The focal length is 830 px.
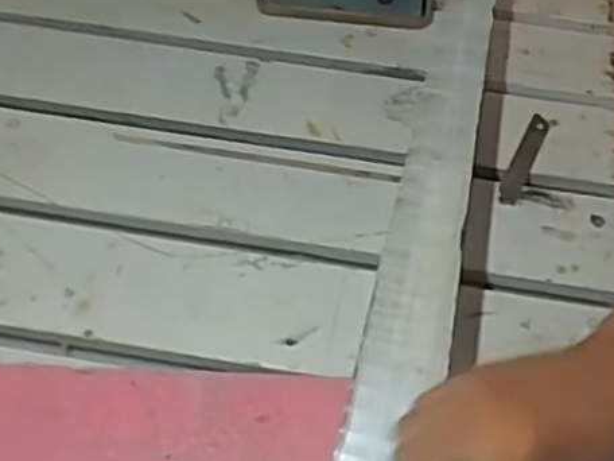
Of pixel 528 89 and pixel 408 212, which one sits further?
pixel 528 89

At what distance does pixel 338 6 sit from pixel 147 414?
16.37 inches

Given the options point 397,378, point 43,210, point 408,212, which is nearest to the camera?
point 397,378

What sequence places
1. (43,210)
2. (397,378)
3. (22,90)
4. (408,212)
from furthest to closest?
(22,90) > (43,210) > (408,212) > (397,378)

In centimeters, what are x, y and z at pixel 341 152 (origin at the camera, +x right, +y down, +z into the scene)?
(2.8, -6.3, 67.2)

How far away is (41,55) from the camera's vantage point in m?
0.73

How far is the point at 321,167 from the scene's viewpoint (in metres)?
0.67

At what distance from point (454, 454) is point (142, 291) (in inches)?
11.44

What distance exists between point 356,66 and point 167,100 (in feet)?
0.55

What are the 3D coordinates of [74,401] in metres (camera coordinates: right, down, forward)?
(-0.143, 0.105, 0.535)

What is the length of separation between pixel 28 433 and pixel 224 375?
11.9cm

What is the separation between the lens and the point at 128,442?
518 millimetres

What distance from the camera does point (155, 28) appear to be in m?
0.76

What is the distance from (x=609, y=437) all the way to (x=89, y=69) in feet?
1.75

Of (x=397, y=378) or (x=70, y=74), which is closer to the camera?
(x=397, y=378)

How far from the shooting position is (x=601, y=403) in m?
0.37

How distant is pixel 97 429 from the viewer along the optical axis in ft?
1.71

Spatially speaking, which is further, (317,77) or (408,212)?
(317,77)

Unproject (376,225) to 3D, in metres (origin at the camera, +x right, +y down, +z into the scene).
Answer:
(0.052, -0.004, 0.624)

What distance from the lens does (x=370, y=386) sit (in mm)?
475

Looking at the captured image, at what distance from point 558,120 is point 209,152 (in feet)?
0.96

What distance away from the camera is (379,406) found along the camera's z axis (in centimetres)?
46.7

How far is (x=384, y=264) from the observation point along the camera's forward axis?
529 mm
